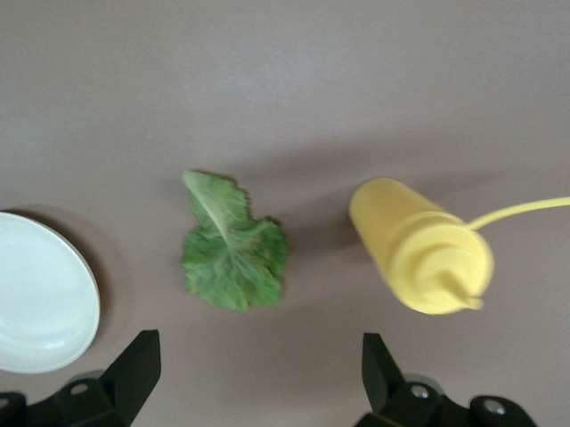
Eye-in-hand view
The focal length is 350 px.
- From the camera's view, does the lettuce add to the count of things on the gripper's right side?
- no
- If a tool sits on the right side of the lettuce in the camera's view and pushes it sideways, will the lettuce move away from the gripper?
- yes
- Is the horizontal gap from the yellow squeeze bottle at [424, 257] to the left edge bigger than half the image width?
- yes
- If the lettuce is ranked as more distant from the camera than the yellow squeeze bottle at [424, 257], is that ranking wrong or correct?
- correct
- Suppose someone stood far beyond both objects, looking straight back toward the camera. Which would be nearer to them, the lettuce or the yellow squeeze bottle at [424, 257]?
- the lettuce
